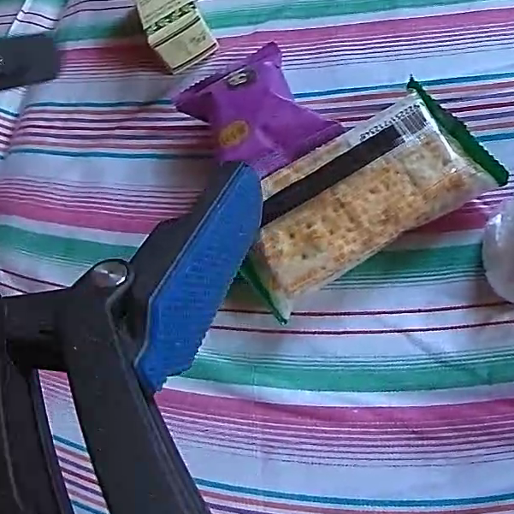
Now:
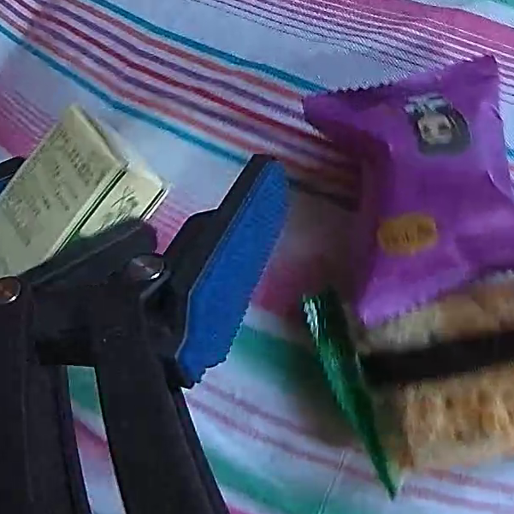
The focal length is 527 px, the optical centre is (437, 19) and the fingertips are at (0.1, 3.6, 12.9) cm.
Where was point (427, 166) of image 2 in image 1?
[236, 96]
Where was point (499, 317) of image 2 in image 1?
[303, 173]
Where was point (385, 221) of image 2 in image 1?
[221, 132]
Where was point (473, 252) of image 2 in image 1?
[279, 140]
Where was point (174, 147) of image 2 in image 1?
[114, 165]
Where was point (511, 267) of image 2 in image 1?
[310, 148]
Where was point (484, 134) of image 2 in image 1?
[267, 74]
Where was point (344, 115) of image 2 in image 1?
[191, 96]
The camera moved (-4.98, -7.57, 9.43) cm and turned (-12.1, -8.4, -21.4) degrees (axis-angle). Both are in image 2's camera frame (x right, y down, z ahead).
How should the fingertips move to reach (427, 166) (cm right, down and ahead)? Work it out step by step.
Same point in image 1: (236, 96)
Lens distortion: noticeable, but triangulation still works here
With the camera's turn undone = (236, 96) rotated by (12.1, 8.4, 21.4) degrees = (325, -76)
Shift in y = -76 − 166 = -242 px
Pixels from centre = -76 − 19 = -95 px
Depth = (focal length × move down − pixels from centre × move ahead) ÷ shift = (527 × (-7.57) − (-95) × 9.43) ÷ (-242) = (-3989.39 − (-895.85)) ÷ (-242) = -3093.54 ÷ (-242) = 12.8 cm
Right of the camera = (x − centre x) × depth ÷ focal length = (427 − 437) × 12.8 ÷ 527 = -0.2 cm
Down from the camera = (y − centre y) × depth ÷ focal length = (166 − 19) × 12.8 ÷ 527 = 3.6 cm
Offset = (right, down, depth) − fingertips = (-0.2, 3.6, 12.8) − (0.1, 3.6, 12.9) = (-0.3, 0.0, -0.1) cm
Would the fingertips close on that exact spot? yes
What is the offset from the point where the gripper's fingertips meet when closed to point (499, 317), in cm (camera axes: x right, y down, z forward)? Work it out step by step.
Same point in image 1: (303, 173)
Lens distortion: too large to triangulate
Estimated depth ≈ 11.7 cm
Right of the camera ≈ 1.5 cm
Down from the camera ≈ 7.5 cm
Offset = (right, down, depth) − fingertips = (1.5, 7.5, 11.7) − (0.1, 3.6, 12.9) = (1.4, 3.9, -1.2) cm
Would the fingertips close on that exact spot? no
